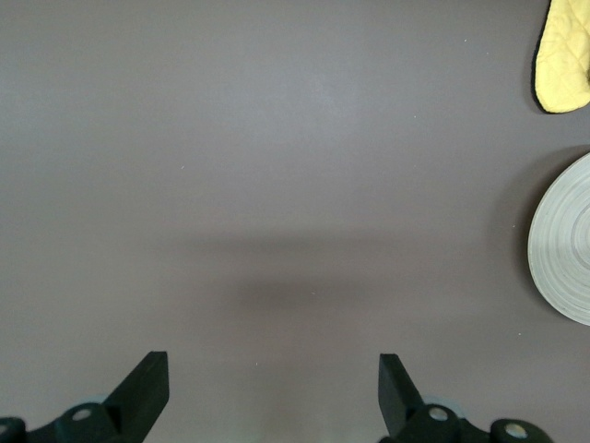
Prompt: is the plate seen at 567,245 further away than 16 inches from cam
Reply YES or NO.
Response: YES

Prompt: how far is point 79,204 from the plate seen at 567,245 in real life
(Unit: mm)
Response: The distance is about 788 millimeters.

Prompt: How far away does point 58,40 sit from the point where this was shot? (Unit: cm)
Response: About 53 centimeters.

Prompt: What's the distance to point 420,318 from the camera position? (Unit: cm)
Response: Maybe 60 centimeters.

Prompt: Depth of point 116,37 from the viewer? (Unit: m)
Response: Roughly 0.53 meters.

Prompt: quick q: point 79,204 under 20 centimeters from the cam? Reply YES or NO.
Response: NO

